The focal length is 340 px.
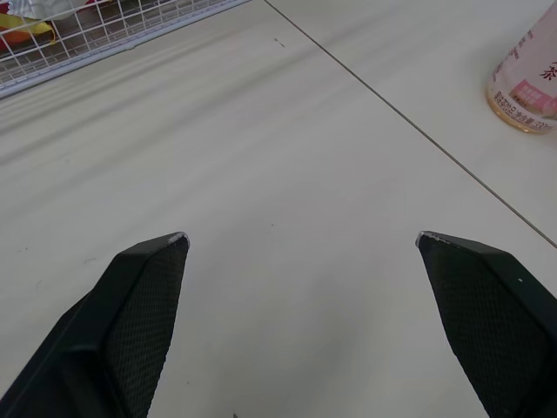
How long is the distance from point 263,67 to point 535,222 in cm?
23.3

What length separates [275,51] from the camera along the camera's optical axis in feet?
0.95

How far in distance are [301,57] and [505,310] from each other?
27.3cm

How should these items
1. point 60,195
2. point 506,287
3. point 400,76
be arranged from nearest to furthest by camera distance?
1. point 506,287
2. point 60,195
3. point 400,76

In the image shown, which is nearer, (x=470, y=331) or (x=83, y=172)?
(x=470, y=331)

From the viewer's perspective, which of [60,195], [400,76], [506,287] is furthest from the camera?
[400,76]

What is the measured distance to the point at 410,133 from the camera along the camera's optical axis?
0.26 meters

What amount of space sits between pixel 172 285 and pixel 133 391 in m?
0.03

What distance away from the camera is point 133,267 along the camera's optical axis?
0.07 meters

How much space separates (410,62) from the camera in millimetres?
303

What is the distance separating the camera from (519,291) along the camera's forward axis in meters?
0.06

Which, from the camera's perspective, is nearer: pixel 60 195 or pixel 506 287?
pixel 506 287

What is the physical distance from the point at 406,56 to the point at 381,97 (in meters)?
0.06

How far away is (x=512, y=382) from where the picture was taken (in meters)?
0.06

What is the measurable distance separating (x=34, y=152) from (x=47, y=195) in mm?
36

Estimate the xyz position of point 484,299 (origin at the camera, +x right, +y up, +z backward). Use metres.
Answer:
(0.043, -0.019, -0.072)

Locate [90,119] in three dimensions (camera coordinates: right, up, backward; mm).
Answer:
(-132, 63, -236)

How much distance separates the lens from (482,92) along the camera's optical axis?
11.54 inches

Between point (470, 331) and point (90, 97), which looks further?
point (90, 97)

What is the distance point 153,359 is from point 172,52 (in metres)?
0.26

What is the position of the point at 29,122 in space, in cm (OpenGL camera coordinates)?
(-17.0, 6.0, -22.9)

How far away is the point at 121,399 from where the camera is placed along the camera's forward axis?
0.06m

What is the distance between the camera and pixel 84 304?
0.06 meters
